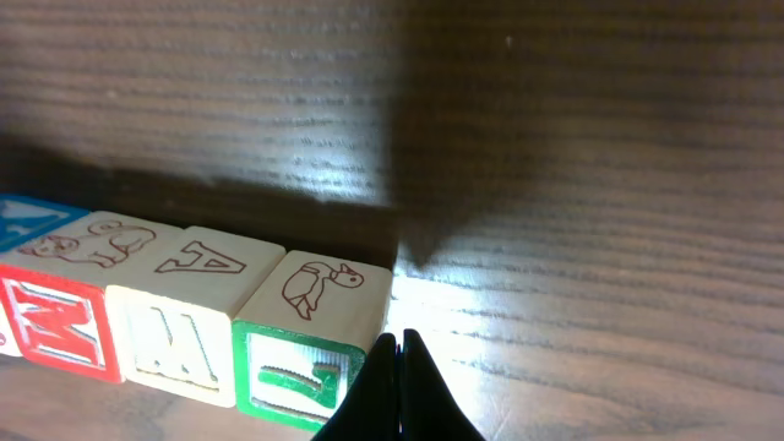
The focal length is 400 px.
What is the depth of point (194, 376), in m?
0.091
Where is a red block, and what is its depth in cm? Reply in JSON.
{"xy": [55, 308], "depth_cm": 9.1}
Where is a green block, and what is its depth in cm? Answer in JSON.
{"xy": [273, 384], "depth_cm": 8.7}
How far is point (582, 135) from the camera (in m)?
0.092
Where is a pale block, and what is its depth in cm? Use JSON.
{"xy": [178, 299], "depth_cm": 8.6}
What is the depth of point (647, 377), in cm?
11.5
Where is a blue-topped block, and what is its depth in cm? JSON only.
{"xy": [31, 216], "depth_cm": 10.9}
